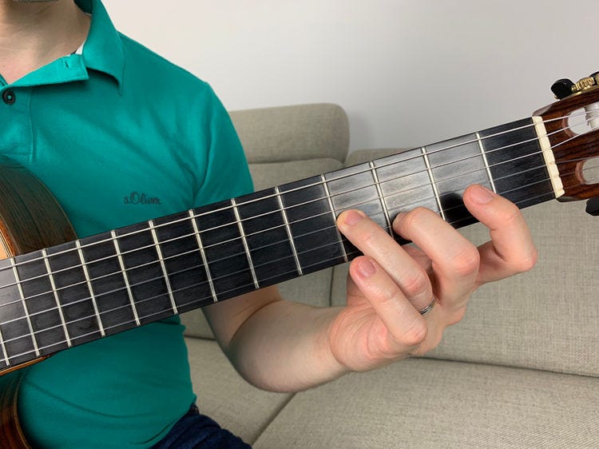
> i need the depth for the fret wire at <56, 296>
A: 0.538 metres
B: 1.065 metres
A
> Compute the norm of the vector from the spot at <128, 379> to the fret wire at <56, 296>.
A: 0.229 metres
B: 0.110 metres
B
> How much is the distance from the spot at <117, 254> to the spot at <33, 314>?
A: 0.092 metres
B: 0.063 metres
B
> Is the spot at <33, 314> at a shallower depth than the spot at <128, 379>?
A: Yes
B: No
A
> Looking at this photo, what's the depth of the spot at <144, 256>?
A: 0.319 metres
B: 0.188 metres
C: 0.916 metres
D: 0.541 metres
D
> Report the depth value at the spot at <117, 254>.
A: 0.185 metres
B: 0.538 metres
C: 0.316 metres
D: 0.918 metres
B
